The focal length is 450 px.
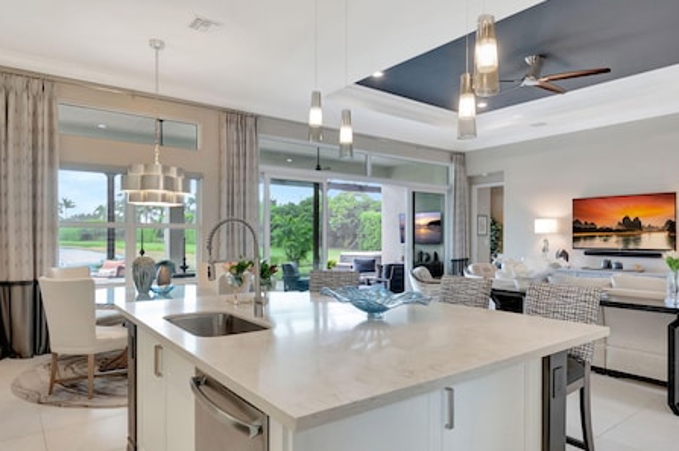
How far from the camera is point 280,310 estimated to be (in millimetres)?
2463

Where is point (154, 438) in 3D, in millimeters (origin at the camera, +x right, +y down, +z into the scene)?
(-873, 1008, 2079)

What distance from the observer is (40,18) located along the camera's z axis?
4.00 metres

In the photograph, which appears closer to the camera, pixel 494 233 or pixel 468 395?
pixel 468 395

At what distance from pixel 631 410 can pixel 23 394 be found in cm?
467

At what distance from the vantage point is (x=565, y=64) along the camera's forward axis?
5132 mm

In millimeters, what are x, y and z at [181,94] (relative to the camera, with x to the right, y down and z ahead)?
(-1928, -1581, 5739)

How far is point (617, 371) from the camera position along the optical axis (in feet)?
12.5

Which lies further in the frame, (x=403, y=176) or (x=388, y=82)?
(x=403, y=176)

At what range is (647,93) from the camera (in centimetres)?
589

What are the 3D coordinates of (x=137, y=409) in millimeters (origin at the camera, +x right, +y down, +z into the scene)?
(-1068, 979, 2350)

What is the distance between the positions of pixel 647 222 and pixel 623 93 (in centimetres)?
192

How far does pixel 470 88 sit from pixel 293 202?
4653mm

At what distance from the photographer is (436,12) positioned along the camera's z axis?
3750 mm

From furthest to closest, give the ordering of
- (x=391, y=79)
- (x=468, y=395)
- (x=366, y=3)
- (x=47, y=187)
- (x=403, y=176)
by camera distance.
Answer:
1. (x=403, y=176)
2. (x=391, y=79)
3. (x=47, y=187)
4. (x=366, y=3)
5. (x=468, y=395)

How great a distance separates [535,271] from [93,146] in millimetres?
5359

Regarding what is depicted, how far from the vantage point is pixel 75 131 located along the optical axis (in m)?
5.24

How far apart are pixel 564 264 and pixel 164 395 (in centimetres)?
691

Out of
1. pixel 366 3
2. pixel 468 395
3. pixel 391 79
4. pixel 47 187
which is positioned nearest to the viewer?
pixel 468 395

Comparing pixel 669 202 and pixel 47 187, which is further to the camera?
pixel 669 202

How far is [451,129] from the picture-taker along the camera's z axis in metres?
7.65

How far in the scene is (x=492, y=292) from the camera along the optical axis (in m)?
4.40

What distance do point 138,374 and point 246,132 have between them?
4.48m
